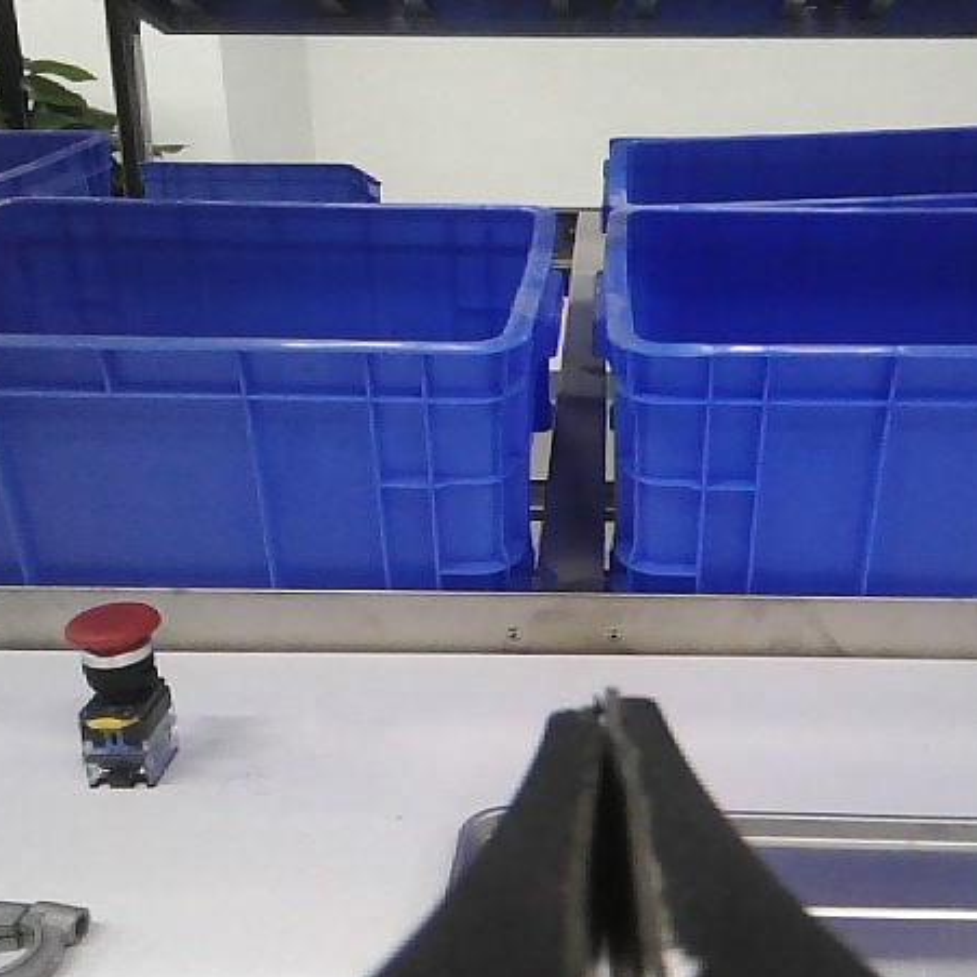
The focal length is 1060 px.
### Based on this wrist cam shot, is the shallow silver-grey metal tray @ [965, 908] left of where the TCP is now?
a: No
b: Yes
a: No

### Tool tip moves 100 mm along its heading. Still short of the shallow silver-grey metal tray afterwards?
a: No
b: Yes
b: Yes

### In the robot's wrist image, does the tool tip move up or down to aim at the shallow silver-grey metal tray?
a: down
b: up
a: down

